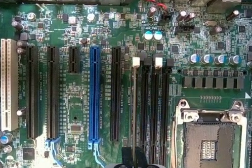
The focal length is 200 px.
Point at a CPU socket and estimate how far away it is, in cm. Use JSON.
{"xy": [209, 146], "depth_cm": 20.0}
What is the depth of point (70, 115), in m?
0.20
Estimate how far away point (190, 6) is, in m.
0.19
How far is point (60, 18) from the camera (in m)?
0.20
